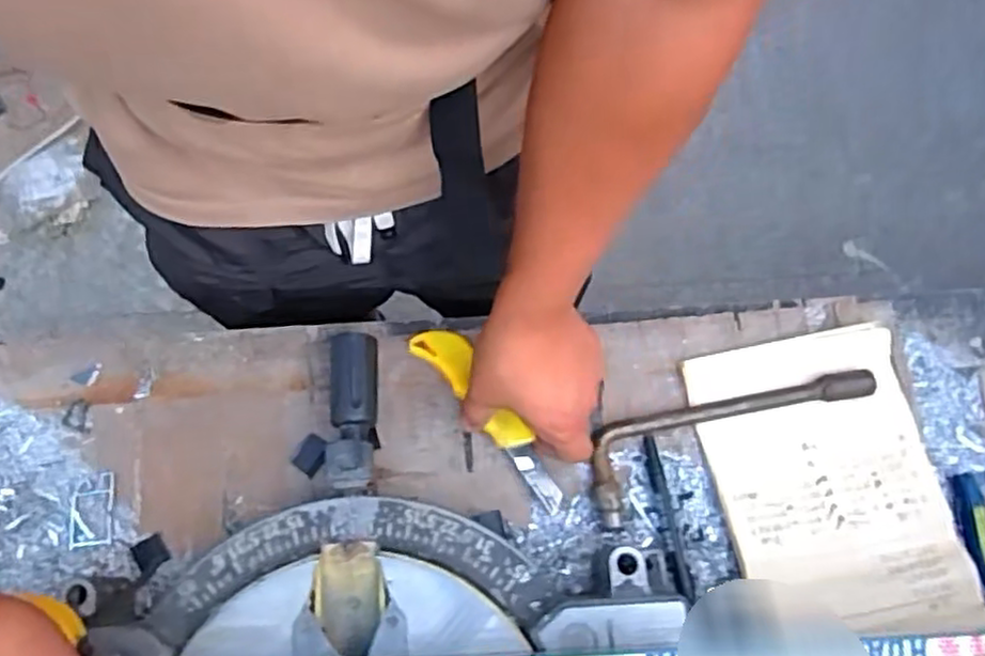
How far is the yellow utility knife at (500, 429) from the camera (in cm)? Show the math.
Edge pixels: (420, 332), (563, 503)
Actual size parallel to the image plane ≈ 18.8 cm
Apparent size = √((563 - 420)² + (503 - 332)²) = 223 px
Focal length ≈ 740 px
Distance from the camera = focal length × actual size / apparent size = 740 × 18.8 / 223 = 62.4 cm
